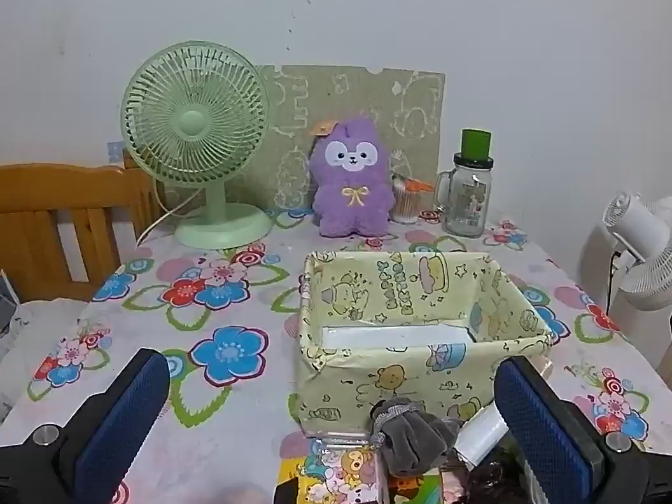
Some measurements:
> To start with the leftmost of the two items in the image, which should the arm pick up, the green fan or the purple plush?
the green fan
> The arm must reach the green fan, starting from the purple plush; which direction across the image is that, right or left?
left
